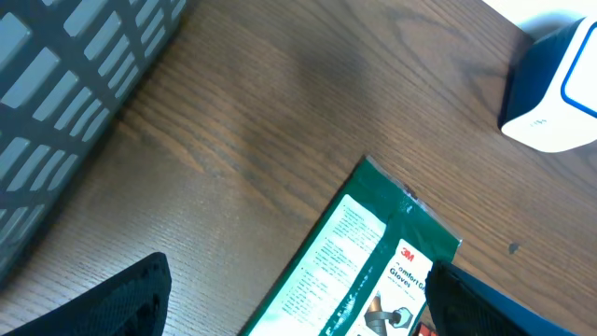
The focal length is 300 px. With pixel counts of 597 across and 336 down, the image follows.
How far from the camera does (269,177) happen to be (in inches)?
11.03

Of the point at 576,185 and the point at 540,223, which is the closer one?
the point at 540,223

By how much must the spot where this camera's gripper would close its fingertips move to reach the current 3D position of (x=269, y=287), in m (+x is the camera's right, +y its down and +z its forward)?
(-0.028, 0.072, 0.172)

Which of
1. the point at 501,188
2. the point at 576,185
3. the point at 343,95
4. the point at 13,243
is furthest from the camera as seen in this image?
the point at 576,185

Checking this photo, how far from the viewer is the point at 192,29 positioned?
0.916ft

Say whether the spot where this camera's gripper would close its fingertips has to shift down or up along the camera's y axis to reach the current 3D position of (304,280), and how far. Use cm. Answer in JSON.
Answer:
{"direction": "down", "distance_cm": 6.3}

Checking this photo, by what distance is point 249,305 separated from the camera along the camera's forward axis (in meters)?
0.26

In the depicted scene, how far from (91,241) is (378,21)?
1.139ft

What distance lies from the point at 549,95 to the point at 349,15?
0.726 feet

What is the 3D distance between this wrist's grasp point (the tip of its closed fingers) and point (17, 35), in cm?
12.0

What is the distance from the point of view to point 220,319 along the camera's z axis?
254 mm

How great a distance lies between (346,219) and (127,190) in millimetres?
190

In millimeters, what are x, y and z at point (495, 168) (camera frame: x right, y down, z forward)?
(227, 0, 351)

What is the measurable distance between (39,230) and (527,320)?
0.30m

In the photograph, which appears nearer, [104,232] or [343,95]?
[104,232]

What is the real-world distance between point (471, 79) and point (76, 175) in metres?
0.41

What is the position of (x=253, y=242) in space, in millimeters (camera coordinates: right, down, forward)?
(-43, 65, 269)

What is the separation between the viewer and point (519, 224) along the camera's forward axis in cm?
34.9

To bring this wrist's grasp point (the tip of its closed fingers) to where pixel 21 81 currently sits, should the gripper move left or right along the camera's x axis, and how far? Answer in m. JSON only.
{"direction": "left", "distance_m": 0.102}

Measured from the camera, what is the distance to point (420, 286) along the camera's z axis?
290 millimetres

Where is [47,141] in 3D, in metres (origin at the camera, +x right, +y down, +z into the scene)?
(-0.127, -0.014, 0.150)

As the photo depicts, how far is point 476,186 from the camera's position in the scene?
1.116 feet

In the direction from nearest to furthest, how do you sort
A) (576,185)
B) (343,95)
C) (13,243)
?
(13,243) < (343,95) < (576,185)

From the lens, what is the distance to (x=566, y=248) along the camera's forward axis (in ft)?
1.19

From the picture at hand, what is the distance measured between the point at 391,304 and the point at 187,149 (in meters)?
0.23

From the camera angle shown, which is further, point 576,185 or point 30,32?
point 576,185

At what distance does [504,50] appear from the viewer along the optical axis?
14.87 inches
